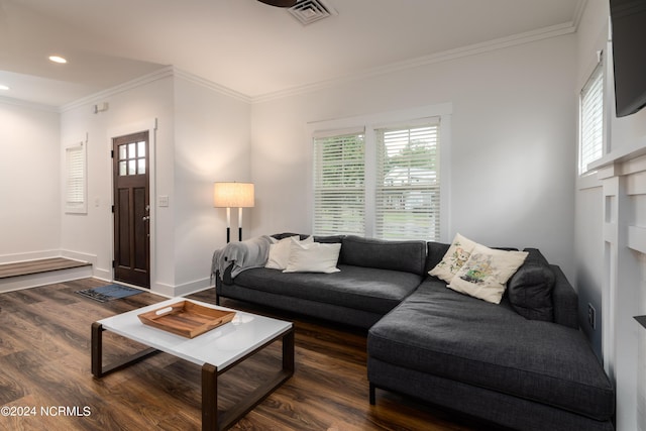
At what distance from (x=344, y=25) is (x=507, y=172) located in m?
2.04

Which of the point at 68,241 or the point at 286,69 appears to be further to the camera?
the point at 68,241

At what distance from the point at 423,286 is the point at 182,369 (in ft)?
6.36

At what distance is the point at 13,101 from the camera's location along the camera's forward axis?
4.79 meters

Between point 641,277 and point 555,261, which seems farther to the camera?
point 555,261

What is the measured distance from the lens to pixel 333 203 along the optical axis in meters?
3.96

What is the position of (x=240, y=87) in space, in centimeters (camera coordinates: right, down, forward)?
(-111, -173, 419)

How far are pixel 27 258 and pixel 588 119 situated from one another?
24.2ft

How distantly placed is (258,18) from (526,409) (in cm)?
317

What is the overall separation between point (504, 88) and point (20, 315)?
207 inches

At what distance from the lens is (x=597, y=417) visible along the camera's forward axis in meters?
1.25

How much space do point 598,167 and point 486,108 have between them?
197 centimetres

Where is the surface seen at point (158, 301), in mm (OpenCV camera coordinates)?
(-1882, 985, 3551)

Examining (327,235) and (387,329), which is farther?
(327,235)

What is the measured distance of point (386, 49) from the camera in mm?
3178

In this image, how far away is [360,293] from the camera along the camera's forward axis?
253 centimetres

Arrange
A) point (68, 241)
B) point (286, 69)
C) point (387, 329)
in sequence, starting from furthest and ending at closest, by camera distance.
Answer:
point (68, 241) → point (286, 69) → point (387, 329)

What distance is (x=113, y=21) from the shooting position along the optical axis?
2688 millimetres

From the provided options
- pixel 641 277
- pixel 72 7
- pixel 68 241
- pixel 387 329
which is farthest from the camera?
pixel 68 241

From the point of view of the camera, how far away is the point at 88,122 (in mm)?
4746

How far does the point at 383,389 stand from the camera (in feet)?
5.73

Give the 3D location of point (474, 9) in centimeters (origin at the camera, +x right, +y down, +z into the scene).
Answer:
(123, -167, 251)

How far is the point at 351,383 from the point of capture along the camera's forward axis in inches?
78.3
